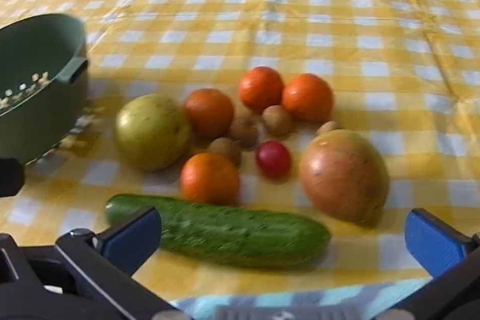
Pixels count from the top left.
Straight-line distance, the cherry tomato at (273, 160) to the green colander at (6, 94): 348 millimetres.
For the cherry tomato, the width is 27 millimetres.
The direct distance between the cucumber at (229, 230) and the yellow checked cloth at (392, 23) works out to 372 millimetres.
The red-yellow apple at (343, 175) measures 64 millimetres across.
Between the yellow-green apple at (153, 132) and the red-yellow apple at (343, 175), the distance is 142 millimetres.
